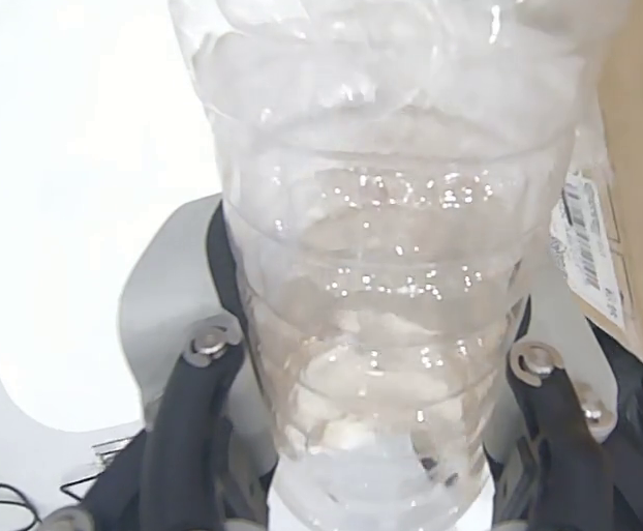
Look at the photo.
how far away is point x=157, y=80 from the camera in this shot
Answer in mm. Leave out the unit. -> 316
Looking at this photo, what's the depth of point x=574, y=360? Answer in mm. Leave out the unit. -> 94
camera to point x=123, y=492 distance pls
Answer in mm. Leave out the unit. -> 84
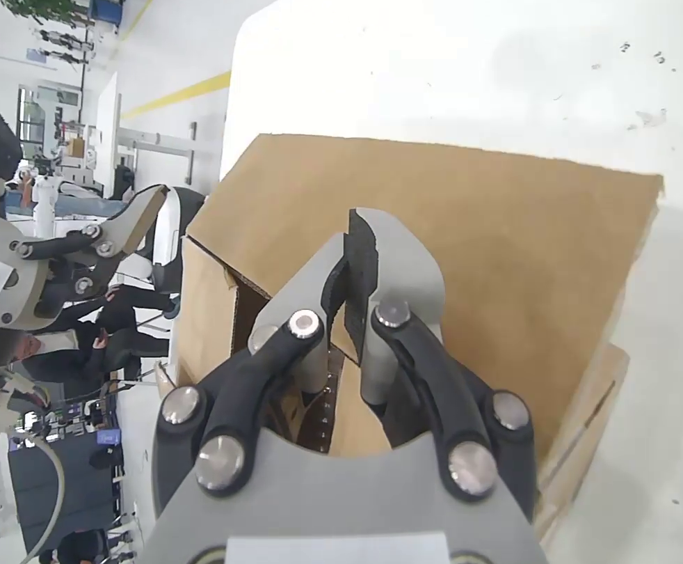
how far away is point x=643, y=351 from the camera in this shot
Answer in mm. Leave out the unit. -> 178
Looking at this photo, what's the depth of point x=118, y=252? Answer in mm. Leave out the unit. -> 207
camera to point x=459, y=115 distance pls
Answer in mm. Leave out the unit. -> 247
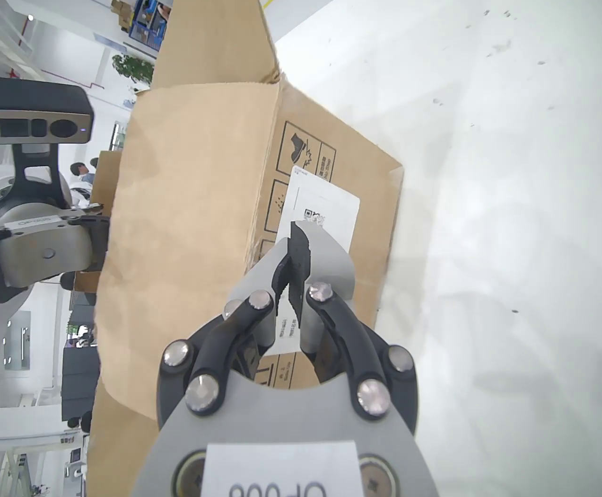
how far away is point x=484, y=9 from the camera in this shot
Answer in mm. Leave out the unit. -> 181
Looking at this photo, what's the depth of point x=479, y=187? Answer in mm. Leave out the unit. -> 176
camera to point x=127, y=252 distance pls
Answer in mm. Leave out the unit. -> 166
